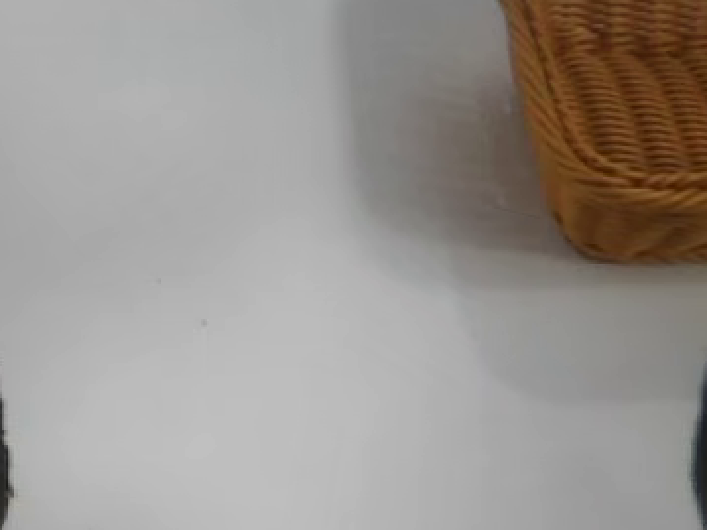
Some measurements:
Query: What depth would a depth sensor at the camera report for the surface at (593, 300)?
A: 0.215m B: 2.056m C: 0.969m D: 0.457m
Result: D
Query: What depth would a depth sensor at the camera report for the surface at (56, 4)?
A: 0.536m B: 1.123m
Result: A
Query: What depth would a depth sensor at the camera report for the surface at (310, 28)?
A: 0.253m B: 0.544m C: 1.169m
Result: B
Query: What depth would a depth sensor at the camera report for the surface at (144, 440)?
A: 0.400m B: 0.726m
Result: A
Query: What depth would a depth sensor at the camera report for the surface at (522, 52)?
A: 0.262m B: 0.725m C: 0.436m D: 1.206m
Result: C
